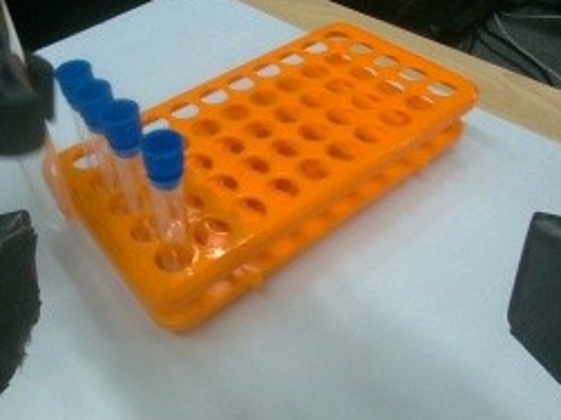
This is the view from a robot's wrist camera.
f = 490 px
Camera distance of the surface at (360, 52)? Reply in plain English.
Approximately 13.7 inches.
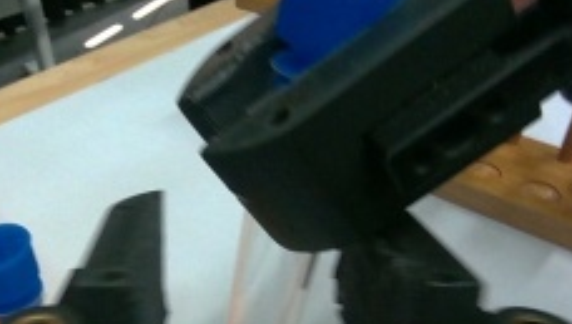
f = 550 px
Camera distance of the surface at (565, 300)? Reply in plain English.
Approximately 10.4 inches.
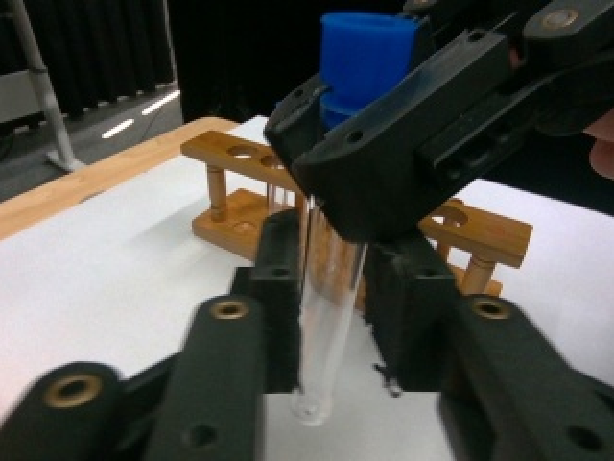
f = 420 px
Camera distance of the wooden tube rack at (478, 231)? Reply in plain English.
Approximately 9.3 inches.
